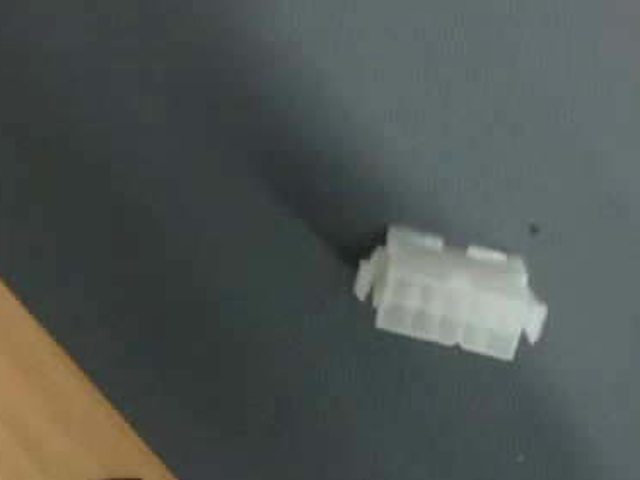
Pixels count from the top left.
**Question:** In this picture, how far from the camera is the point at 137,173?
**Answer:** Roughly 7.2 in from the viewpoint.

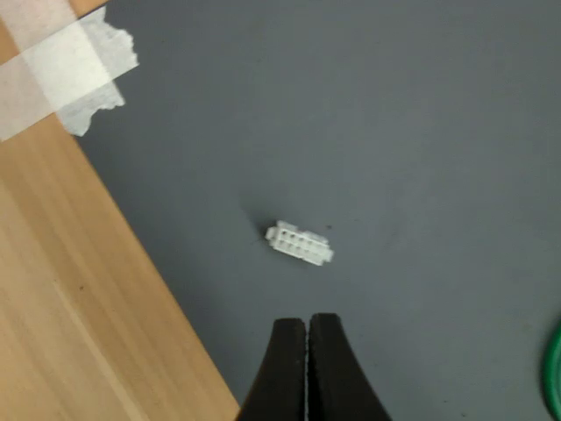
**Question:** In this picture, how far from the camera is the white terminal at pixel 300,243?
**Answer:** Roughly 9.5 in from the viewpoint.

